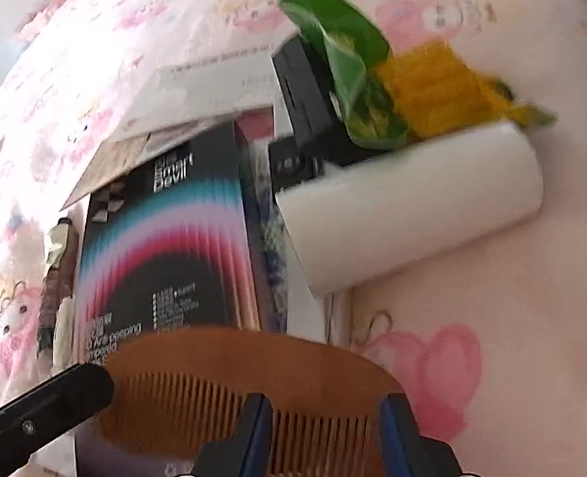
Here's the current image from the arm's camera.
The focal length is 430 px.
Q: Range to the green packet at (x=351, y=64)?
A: about 126 millimetres
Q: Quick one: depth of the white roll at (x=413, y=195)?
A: about 148 millimetres
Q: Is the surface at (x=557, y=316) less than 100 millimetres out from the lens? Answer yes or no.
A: no
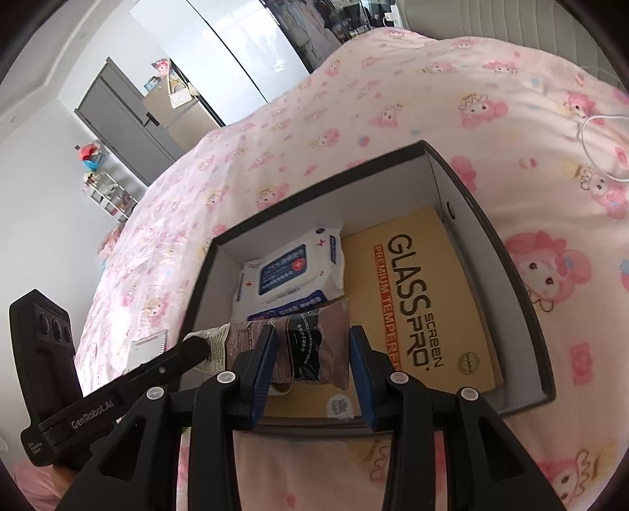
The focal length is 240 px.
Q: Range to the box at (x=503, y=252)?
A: about 108 millimetres
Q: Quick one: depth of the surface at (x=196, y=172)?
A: about 818 millimetres
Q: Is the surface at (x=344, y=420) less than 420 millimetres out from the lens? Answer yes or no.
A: yes
